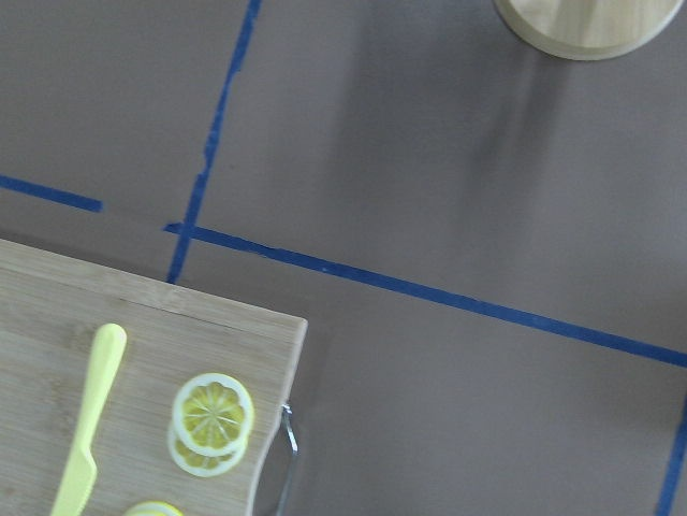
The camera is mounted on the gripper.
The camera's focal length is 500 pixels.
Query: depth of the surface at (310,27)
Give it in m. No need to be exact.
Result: 0.39 meters
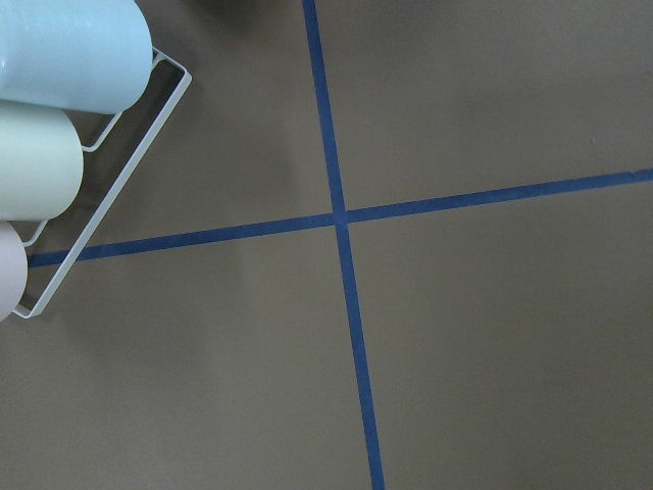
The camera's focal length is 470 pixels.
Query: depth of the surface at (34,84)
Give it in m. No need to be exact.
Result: 0.23 meters
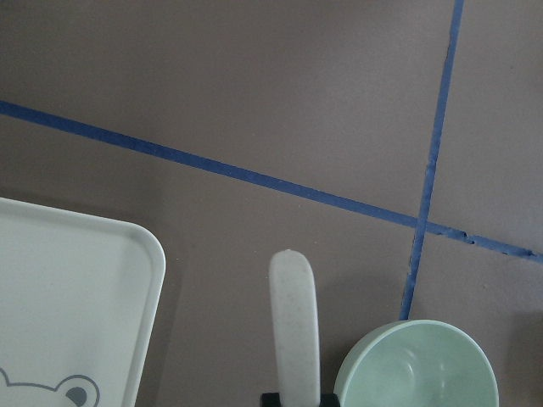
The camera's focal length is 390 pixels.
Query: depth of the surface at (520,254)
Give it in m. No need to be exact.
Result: 0.40 meters
